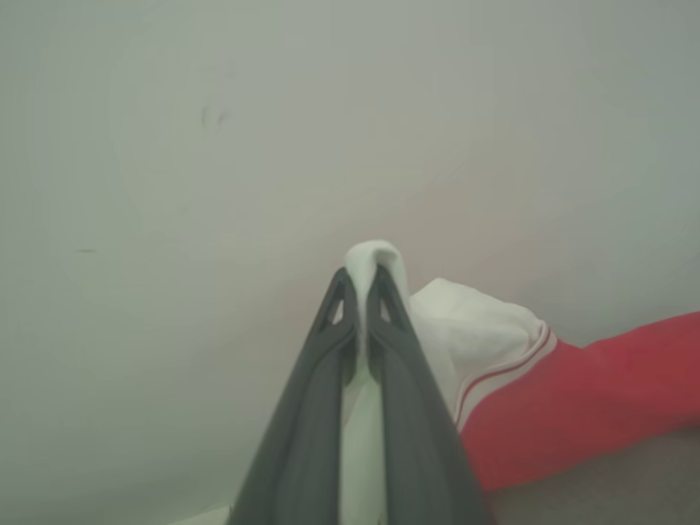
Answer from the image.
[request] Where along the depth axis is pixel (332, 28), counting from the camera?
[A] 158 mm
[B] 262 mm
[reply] [B] 262 mm
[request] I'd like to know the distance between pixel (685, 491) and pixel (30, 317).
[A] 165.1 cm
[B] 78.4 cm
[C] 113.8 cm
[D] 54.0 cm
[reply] [D] 54.0 cm
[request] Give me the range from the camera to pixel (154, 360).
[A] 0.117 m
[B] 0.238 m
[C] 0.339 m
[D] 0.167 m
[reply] [C] 0.339 m
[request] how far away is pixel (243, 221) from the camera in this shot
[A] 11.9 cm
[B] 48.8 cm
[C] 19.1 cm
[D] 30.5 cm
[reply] [D] 30.5 cm
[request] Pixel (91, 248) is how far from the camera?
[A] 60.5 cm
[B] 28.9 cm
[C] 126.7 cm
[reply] [B] 28.9 cm
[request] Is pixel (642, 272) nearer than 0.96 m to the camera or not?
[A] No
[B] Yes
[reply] [B] Yes
